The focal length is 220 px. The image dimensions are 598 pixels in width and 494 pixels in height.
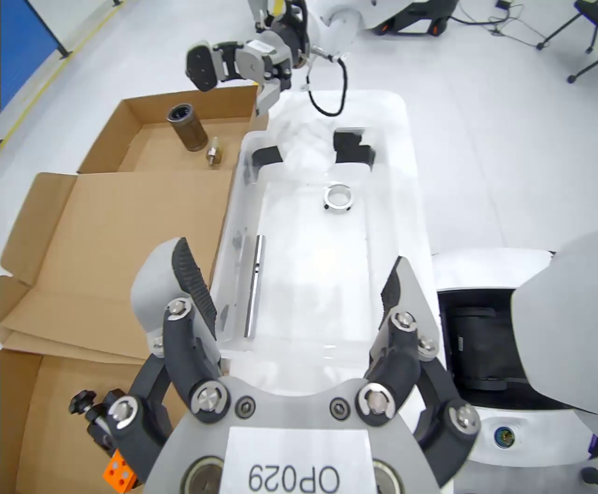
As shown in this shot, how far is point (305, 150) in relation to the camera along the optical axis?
1.407 ft

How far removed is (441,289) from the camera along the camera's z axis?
0.599 metres

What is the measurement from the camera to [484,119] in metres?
1.278

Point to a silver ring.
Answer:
[337,196]

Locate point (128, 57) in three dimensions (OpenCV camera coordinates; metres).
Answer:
(-1.532, -1.836, 1.968)

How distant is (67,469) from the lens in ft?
0.832

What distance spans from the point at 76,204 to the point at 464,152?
1.651 metres

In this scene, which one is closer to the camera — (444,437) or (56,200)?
(444,437)

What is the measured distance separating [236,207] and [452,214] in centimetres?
117.8

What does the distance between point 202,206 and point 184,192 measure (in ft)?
0.138

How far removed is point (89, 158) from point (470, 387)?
42.03 inches

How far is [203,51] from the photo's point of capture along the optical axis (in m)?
0.283

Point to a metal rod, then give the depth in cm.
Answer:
(253, 285), 32.3 cm

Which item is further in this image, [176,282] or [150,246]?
[150,246]

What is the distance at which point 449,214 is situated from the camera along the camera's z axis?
1.074 meters

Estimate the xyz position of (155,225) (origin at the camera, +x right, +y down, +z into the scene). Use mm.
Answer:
(-198, -37, 326)

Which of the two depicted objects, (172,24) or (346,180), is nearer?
(346,180)

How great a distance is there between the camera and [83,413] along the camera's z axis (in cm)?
28.3

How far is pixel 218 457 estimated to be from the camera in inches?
2.08
